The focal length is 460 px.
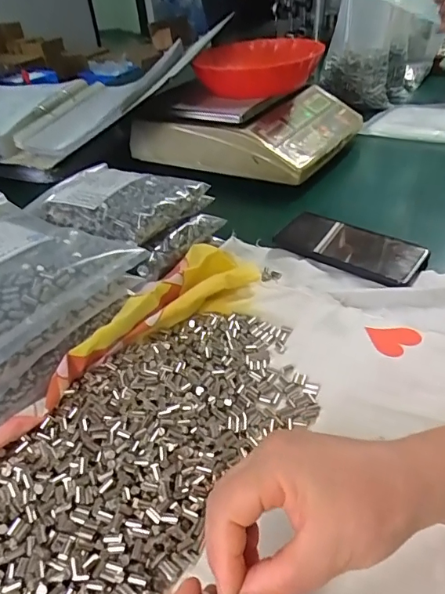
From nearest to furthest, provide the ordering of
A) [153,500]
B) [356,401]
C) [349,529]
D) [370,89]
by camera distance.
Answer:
[349,529], [153,500], [356,401], [370,89]

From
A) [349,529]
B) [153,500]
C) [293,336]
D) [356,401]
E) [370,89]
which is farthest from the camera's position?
[370,89]

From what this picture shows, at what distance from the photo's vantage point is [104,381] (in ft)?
1.268

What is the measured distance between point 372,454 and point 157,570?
0.494 feet

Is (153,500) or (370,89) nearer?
(153,500)

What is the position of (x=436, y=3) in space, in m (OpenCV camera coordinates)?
(0.368, -0.504, 0.794)

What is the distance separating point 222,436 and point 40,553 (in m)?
0.137

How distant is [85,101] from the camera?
36.83 inches

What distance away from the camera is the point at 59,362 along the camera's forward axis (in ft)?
1.273

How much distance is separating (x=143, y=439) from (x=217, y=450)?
0.177 feet

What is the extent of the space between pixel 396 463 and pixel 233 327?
0.235m

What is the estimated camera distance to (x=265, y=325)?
445 mm

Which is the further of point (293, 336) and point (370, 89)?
point (370, 89)

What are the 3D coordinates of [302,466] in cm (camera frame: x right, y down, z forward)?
(3.7, 8.0, 21.7)

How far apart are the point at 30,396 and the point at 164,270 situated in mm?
183

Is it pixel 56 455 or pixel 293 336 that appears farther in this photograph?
pixel 293 336

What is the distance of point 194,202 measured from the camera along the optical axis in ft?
1.699

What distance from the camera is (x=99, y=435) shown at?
1.110 ft

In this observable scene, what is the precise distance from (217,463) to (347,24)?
95.9cm

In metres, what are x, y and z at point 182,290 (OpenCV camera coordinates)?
(-0.040, -0.007, 0.464)

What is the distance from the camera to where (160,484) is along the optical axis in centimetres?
30.9

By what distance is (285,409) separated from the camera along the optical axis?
367mm

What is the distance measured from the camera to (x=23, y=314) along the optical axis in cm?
34.9
